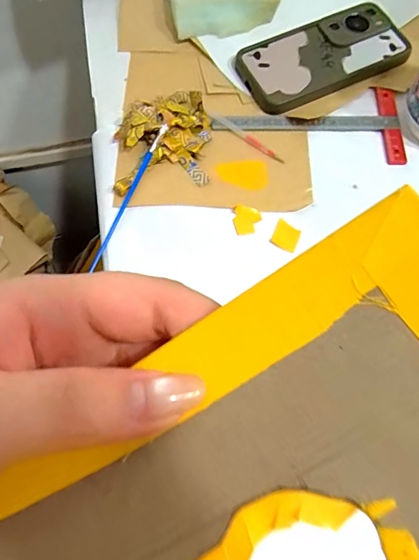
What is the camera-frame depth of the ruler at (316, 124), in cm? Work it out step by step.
Edge pixels: (211, 123), (399, 123)
Actual span across the line of sight ≈ 17.2 cm
Apparent span = 399 − 211 = 188 px
Focal length ≈ 430 px
Depth = focal length × actual span ÷ apparent span = 430 × 17.2 ÷ 188 = 39.3 cm
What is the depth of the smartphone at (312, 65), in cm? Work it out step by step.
Edge pixels: (246, 87), (396, 26)
Actual span across the line of sight ≈ 15.6 cm
Apparent span = √((396 − 246)² + (87 − 26)²) = 162 px
Depth = focal length × actual span ÷ apparent span = 430 × 15.6 ÷ 162 = 41.4 cm
